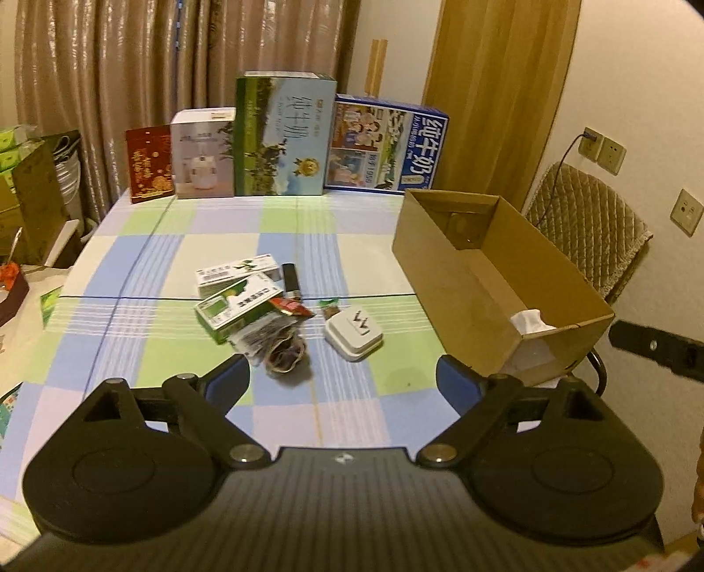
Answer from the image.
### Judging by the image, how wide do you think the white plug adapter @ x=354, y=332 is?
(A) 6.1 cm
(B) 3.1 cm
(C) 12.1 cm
(A) 6.1 cm

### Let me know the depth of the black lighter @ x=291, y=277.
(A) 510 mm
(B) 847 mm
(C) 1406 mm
(A) 510 mm

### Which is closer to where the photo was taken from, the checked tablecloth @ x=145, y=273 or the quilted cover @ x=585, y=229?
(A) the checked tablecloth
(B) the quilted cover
(A) the checked tablecloth

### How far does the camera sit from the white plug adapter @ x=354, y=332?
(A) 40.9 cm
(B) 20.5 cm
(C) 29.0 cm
(A) 40.9 cm

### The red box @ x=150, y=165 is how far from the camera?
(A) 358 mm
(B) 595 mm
(B) 595 mm

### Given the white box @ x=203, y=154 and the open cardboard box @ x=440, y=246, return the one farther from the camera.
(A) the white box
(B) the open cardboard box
(A) the white box

